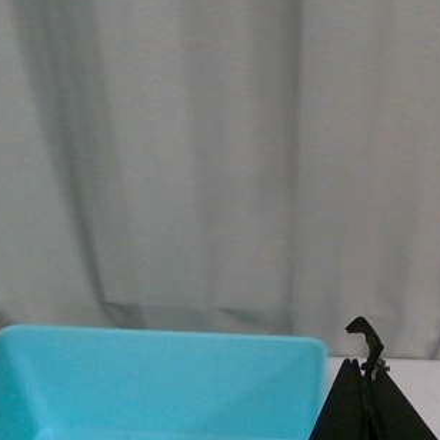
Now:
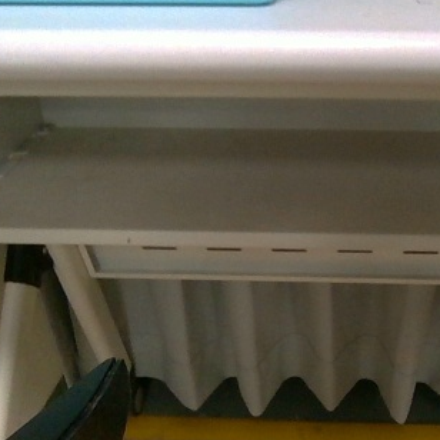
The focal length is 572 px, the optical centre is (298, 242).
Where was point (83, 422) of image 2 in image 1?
on the gripper
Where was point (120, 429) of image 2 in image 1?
on the gripper
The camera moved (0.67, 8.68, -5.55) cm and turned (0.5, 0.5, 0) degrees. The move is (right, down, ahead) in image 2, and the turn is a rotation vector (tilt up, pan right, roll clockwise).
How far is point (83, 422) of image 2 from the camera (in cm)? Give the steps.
Match in image 1: it moves with the camera, so can't triangulate
Depth ~ 8.1 cm
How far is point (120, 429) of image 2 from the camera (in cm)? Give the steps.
Match in image 1: it moves with the camera, so can't triangulate
Depth ~ 9.6 cm
